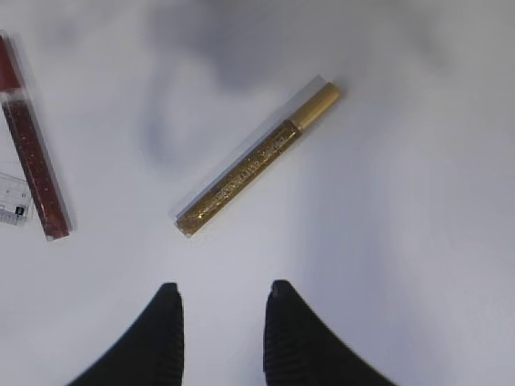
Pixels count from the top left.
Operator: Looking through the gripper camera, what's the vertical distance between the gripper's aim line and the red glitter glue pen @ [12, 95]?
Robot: 1.7 cm up
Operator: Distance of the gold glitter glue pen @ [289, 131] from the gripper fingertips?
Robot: 16.9 cm
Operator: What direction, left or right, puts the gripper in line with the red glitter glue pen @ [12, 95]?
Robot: Left
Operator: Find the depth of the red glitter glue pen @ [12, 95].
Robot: 28.1 cm
